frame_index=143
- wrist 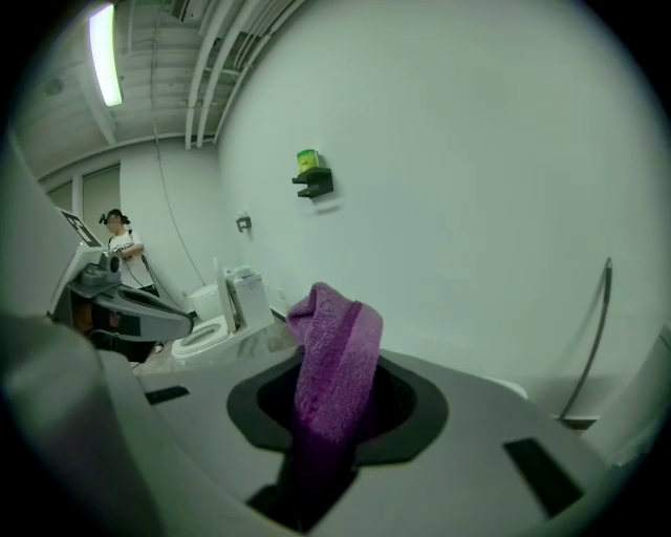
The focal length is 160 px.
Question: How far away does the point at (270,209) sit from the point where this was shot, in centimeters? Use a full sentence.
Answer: The point at (270,209) appears at a camera distance of 108.5 centimeters.

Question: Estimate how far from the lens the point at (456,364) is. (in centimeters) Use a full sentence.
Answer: From the viewpoint of this photo, the point at (456,364) is 49.4 centimeters away.

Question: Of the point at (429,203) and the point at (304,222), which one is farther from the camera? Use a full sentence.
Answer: Measured from the camera, the farther of the point at (304,222) and the point at (429,203) is the point at (304,222).

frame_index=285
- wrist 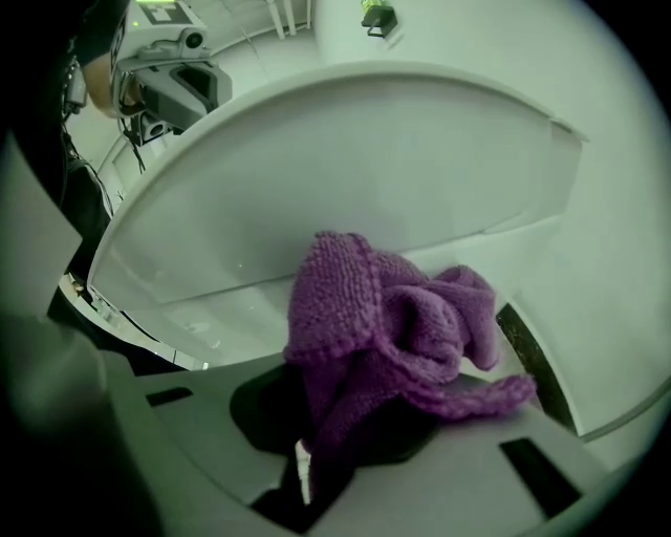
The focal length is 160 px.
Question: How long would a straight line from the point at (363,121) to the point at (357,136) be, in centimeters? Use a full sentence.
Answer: The direct distance between the point at (363,121) and the point at (357,136) works out to 0.7 centimeters.

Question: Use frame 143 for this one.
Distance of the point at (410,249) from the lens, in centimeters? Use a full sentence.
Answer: The distance from the camera to the point at (410,249) is 51.3 centimeters.

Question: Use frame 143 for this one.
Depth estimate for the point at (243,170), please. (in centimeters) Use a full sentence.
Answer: By my estimate, the point at (243,170) is 125.2 centimeters from the camera.

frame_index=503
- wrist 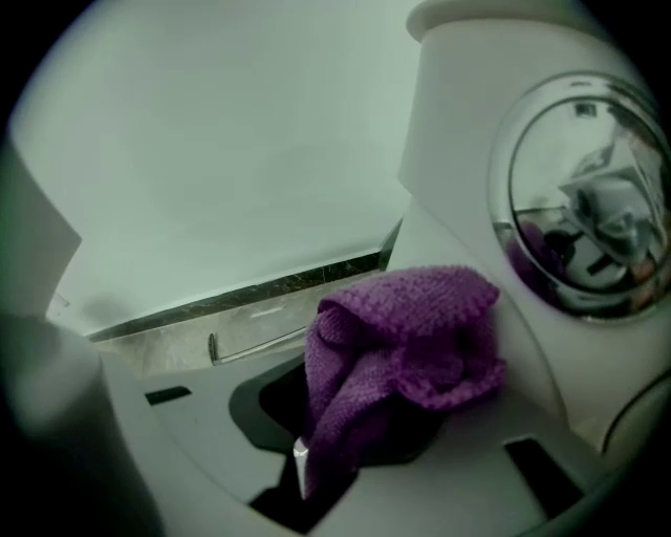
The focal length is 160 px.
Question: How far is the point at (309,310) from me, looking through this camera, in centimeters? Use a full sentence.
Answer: The distance between the lens and the point at (309,310) is 50.8 centimeters.

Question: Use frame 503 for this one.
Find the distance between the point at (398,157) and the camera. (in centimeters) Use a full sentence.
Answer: The photo places the point at (398,157) at a depth of 28.8 centimeters.

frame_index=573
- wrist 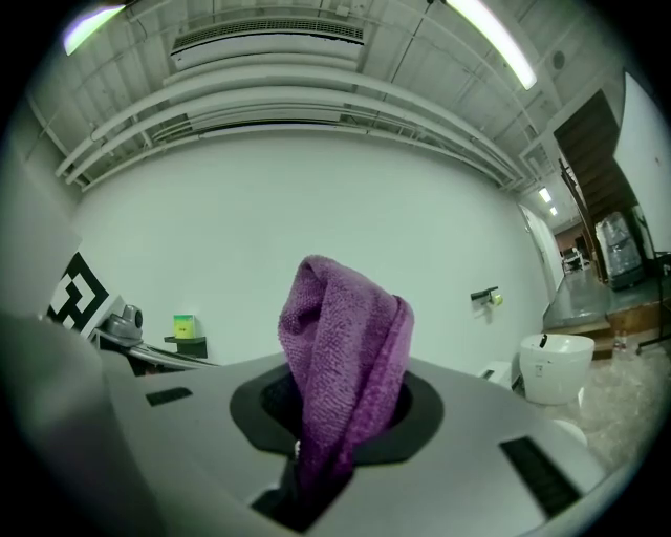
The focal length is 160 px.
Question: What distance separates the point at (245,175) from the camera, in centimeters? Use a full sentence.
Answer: Seen from the camera, the point at (245,175) lies at a depth of 82.6 centimeters.

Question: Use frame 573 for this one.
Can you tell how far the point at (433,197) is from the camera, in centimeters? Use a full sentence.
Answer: The point at (433,197) is at a depth of 113.7 centimeters.

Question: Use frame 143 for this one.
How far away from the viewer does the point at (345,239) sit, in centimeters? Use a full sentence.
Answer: By my estimate, the point at (345,239) is 69.8 centimeters from the camera.

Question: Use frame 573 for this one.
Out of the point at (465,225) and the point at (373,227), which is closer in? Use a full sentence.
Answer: Looking at the point at (465,225) and the point at (373,227), the camera sits closer to the point at (373,227).

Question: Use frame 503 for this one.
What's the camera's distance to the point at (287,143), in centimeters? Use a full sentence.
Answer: The point at (287,143) appears at a camera distance of 21.3 centimeters.

